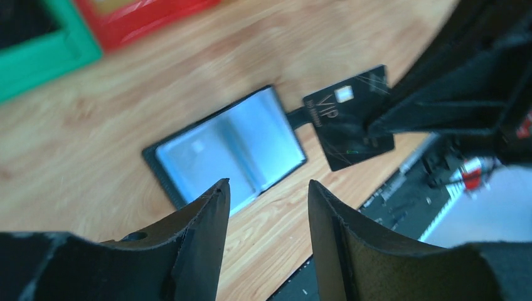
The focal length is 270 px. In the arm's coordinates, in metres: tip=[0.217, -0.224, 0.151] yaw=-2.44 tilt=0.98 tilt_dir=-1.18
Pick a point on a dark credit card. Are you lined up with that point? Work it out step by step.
Dark credit card: pixel (340, 106)
Spot straight below the gripper: (212, 172)
Gap right in the image ≈ 0.054 m
Gap up in the image ≈ 0.050 m
Image right, in the arm's axes = (cos(yaw), sin(yaw)) = (cos(-2.44), sin(-2.44)) = (-0.764, -0.645)
Image up, in the arm's axes = (-sin(yaw), cos(yaw)) = (0.645, -0.764)
Move = gap right × image right + gap up × image up = 0.054 × (-0.764, -0.645) + 0.050 × (0.645, -0.764) = (-0.009, -0.073) m
Goal = tip + move = (0.217, -0.224) + (-0.009, -0.073) = (0.208, -0.297) m
Distance to move = √((-0.009)² + (-0.073)²) = 0.074 m
Lined up (within 0.02 m)? 0.074 ≥ 0.02, so no
